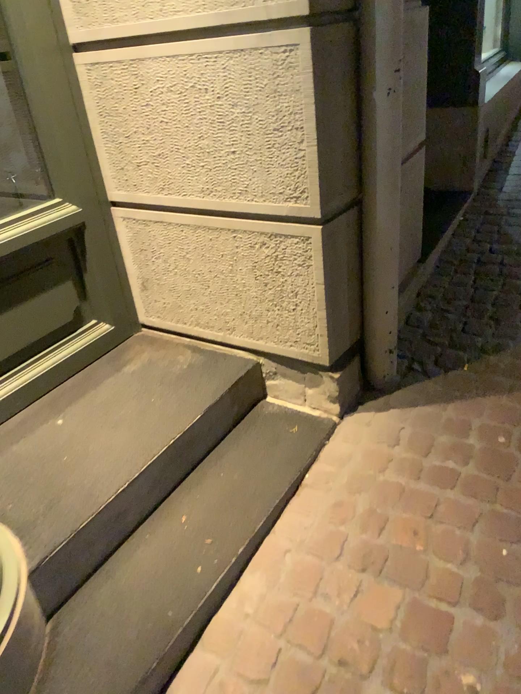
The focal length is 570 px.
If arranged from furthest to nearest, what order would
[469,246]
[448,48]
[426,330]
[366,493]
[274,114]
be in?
[448,48]
[469,246]
[426,330]
[366,493]
[274,114]

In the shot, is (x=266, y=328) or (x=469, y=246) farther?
(x=469, y=246)

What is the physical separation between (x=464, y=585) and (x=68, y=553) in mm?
940

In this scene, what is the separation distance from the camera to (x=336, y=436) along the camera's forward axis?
71.5 inches

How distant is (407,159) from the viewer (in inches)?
65.3

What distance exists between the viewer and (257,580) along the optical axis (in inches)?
56.3

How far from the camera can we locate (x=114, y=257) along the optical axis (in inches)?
79.4

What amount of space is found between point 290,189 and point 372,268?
37 cm

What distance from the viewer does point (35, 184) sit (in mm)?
2400

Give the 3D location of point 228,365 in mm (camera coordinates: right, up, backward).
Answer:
(-107, -90, -1947)

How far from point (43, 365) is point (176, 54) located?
1039 millimetres

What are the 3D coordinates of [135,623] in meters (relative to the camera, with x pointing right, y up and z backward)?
(-0.28, -0.64, -1.30)

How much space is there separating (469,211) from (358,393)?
1623mm

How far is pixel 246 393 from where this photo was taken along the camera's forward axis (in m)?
1.93

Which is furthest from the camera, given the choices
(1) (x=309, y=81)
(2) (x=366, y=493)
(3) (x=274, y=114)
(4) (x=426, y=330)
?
(4) (x=426, y=330)

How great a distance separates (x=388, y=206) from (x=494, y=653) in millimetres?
1140

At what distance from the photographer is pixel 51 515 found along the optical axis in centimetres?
141

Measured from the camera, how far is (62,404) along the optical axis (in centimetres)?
183

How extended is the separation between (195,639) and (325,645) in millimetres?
302

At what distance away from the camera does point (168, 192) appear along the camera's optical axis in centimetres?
182

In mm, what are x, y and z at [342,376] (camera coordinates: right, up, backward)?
(270, -122, -1866)

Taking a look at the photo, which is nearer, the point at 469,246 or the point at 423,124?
the point at 469,246

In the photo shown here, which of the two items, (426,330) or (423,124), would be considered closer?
(426,330)
